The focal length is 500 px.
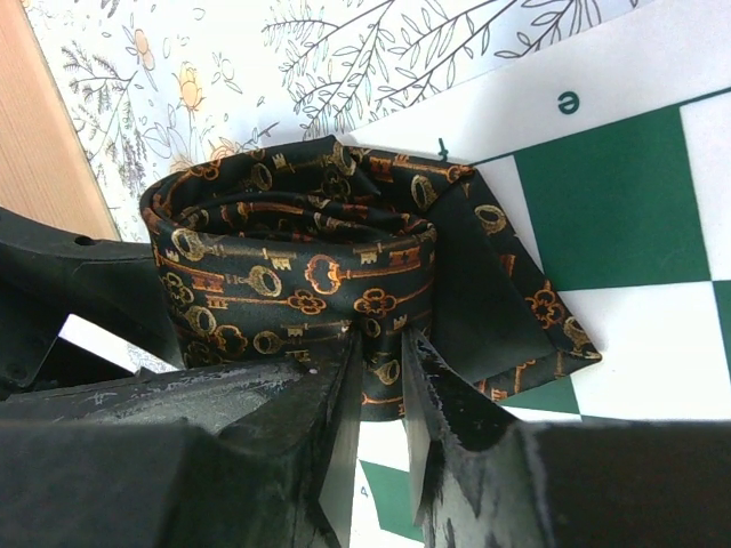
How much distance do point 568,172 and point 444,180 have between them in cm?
3.1

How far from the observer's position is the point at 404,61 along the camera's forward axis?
133 mm

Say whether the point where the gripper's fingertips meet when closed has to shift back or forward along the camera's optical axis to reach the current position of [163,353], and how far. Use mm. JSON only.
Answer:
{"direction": "forward", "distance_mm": 59}

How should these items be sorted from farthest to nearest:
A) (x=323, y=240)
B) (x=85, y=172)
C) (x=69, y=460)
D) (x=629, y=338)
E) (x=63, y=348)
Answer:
(x=85, y=172), (x=63, y=348), (x=323, y=240), (x=629, y=338), (x=69, y=460)

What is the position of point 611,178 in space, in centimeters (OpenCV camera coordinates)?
(5.5, -2.1, 10.7)

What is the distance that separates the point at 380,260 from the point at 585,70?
2.46 inches

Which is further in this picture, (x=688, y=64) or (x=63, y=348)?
(x=63, y=348)

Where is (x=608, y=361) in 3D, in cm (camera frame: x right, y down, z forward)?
(6.2, 2.2, 12.3)

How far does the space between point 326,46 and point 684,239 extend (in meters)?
0.112

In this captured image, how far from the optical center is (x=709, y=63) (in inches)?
3.47

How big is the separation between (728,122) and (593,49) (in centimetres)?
3.0

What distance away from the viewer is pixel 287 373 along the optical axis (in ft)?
0.437

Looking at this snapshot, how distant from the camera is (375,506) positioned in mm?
229

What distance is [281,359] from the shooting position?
0.450 ft

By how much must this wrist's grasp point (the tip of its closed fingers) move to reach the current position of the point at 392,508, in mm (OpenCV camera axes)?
(7, 85, 70)

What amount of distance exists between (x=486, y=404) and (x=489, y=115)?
0.072m

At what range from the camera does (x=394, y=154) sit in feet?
0.469

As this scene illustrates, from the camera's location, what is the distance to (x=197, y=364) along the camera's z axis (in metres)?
0.156

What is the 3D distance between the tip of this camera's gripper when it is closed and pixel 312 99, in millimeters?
81

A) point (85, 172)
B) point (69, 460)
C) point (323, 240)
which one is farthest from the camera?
point (85, 172)

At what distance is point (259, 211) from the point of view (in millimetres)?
154

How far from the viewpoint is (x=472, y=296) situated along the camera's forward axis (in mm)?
136

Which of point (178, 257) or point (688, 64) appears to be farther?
point (178, 257)

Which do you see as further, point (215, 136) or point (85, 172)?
point (85, 172)

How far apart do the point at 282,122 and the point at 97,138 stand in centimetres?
17.4

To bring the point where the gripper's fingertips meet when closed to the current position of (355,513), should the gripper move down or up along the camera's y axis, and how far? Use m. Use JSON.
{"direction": "down", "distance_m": 0.099}

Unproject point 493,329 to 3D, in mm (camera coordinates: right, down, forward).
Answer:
(36, 15, 136)
